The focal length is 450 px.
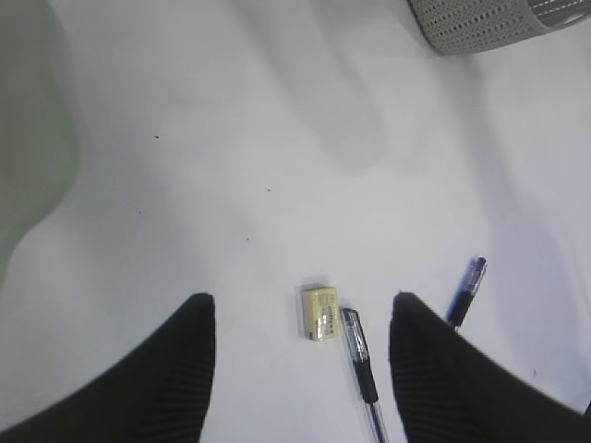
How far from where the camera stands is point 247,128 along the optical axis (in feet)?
0.962

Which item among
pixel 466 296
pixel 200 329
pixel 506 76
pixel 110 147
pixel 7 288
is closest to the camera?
pixel 200 329

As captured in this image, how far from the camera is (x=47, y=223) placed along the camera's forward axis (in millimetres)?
223

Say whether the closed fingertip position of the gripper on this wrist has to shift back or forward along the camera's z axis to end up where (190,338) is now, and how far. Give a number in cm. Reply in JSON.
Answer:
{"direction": "back", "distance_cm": 2.7}

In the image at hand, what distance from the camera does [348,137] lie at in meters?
0.344

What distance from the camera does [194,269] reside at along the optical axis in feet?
0.865

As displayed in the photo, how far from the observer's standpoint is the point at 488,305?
42.4 cm

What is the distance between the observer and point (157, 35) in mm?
265

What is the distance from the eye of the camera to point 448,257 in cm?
39.8

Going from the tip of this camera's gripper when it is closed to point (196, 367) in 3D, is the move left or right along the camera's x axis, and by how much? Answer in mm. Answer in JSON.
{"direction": "left", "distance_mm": 23}

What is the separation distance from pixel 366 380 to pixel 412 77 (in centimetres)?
25.1

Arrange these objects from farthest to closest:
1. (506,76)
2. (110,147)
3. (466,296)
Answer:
(506,76)
(466,296)
(110,147)

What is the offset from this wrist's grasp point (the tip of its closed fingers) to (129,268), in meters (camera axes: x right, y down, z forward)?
(-0.091, 0.001, 0.123)

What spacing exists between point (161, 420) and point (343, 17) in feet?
1.111

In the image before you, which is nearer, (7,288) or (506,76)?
(7,288)

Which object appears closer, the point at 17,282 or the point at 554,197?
the point at 17,282

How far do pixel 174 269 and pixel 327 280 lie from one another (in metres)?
0.111

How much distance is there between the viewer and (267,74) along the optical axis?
0.307 metres

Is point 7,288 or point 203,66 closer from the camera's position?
point 7,288

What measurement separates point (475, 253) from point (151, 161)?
304mm

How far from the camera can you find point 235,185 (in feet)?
0.933

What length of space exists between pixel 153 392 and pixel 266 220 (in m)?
0.221

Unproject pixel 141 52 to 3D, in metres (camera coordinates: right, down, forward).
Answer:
(-0.087, -0.087, 0.259)

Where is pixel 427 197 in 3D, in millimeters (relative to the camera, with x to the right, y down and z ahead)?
(113, -8, 390)

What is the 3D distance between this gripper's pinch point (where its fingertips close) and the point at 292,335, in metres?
0.184

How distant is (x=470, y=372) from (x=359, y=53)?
0.318 meters

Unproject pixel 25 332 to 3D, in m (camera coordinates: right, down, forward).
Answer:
(-0.126, 0.059, 0.214)
